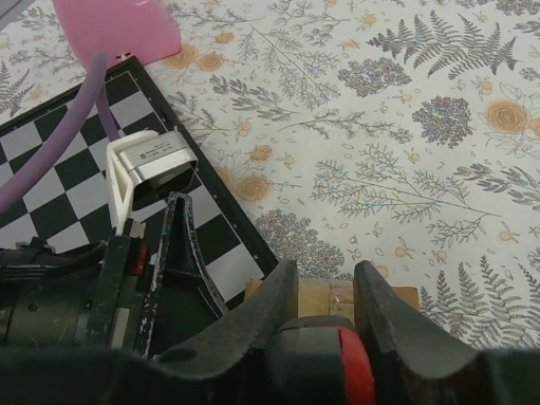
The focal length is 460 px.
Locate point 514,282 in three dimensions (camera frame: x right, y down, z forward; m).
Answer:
(0.194, 0.064, 0.339)

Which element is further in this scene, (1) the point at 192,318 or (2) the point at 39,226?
(2) the point at 39,226

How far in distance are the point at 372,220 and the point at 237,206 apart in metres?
0.12

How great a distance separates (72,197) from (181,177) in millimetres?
188

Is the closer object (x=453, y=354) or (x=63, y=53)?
(x=453, y=354)

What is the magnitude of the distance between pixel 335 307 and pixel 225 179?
23.1 centimetres

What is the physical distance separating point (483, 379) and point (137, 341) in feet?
0.58

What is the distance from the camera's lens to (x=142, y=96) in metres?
0.49

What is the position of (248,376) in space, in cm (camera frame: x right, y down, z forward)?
(-0.3, 2.6, 6.9)

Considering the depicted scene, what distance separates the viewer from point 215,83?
50.6 centimetres

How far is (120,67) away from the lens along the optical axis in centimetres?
51.1

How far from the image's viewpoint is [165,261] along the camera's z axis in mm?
212

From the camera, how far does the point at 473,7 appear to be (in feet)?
1.62

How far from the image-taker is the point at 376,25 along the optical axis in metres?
0.51

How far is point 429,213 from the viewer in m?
0.38

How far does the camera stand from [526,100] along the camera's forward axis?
16.50 inches

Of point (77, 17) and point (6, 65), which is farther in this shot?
point (6, 65)

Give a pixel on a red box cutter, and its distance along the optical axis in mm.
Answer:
(354, 389), 83 mm
